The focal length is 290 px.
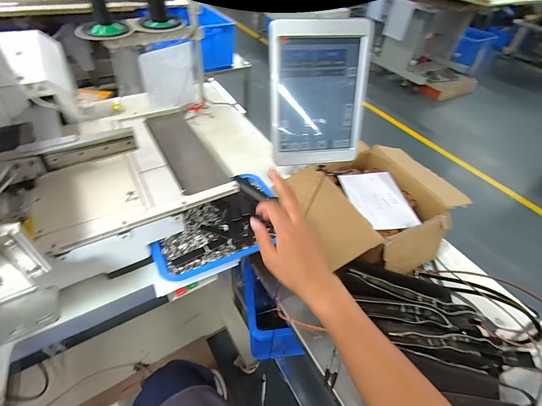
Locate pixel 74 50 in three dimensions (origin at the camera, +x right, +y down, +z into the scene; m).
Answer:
(-1.317, -1.025, 1.937)

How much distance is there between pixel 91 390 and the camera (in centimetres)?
92.7

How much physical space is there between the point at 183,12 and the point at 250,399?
1245mm

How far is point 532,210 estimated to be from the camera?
1982mm

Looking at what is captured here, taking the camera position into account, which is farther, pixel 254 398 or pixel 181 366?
pixel 254 398

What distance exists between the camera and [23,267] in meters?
0.336

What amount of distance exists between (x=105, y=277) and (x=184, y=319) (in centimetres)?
66.5

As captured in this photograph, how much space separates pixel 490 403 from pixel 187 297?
94.4cm

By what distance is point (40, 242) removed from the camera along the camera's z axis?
0.427 metres

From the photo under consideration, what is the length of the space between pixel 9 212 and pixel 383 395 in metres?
0.587

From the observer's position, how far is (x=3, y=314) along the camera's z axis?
33.0 cm

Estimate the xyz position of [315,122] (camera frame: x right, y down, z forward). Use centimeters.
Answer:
(7.3, -13.1, 47.3)

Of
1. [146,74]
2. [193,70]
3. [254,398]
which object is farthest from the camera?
[254,398]

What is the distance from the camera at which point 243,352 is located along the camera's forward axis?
97.8 centimetres

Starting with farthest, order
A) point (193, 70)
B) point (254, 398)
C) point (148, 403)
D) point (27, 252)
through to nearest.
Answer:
point (254, 398) > point (193, 70) > point (148, 403) > point (27, 252)

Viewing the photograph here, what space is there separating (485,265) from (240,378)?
2016 millimetres

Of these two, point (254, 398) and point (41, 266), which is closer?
point (41, 266)

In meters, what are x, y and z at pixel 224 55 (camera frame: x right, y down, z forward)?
(-0.247, -0.782, 1.533)

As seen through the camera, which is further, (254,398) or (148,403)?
(254,398)

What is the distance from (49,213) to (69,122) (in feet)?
0.942

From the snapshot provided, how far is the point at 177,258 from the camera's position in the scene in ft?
1.808

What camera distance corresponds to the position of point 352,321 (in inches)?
14.00

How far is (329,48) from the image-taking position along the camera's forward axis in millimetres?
430
